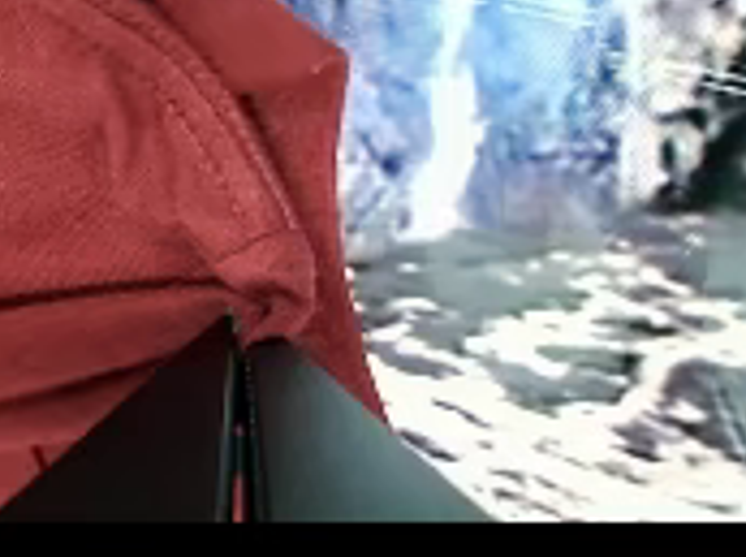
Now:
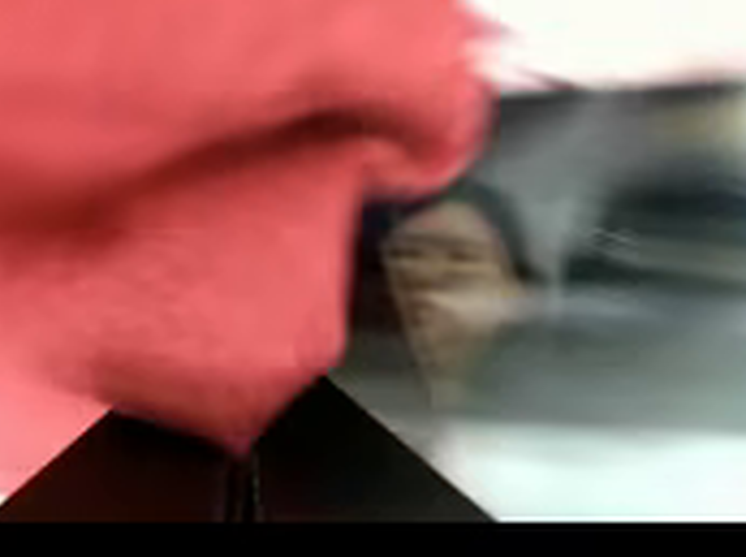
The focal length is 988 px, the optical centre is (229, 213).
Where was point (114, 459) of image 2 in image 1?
on the gripper
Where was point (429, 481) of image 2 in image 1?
on the gripper
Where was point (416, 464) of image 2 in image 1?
on the gripper
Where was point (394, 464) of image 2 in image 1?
on the gripper
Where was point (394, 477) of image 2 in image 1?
on the gripper
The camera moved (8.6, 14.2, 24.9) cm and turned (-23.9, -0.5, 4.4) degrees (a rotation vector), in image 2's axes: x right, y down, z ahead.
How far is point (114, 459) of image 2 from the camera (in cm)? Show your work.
Match in image 1: it moves with the camera, so can't triangulate
Estimated depth ≈ 13.3 cm
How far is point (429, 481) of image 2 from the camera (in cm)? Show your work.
Match in image 1: it moves with the camera, so can't triangulate
Estimated depth ≈ 13.0 cm
